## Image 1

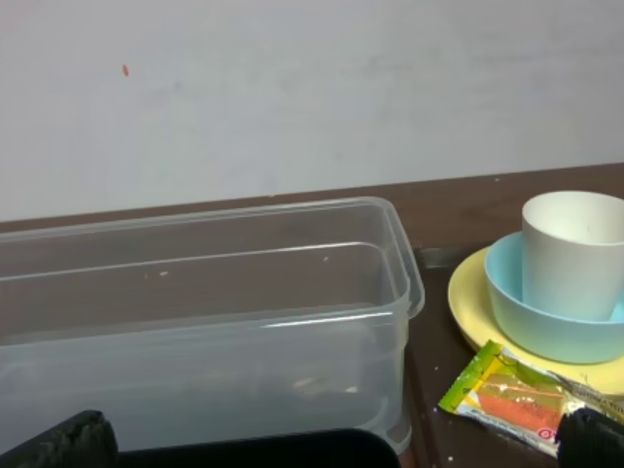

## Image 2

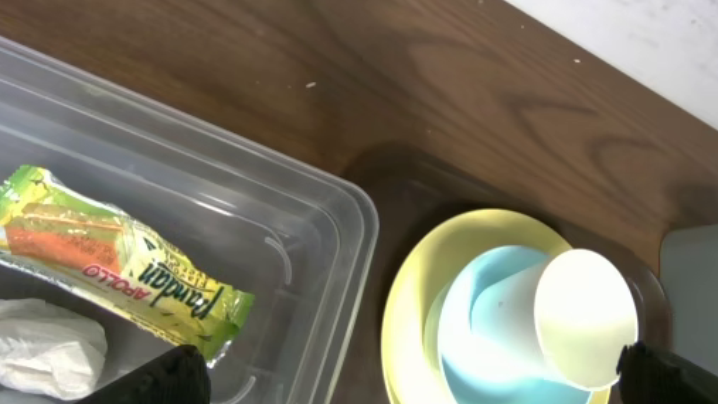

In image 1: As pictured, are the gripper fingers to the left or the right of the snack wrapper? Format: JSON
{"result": "left"}
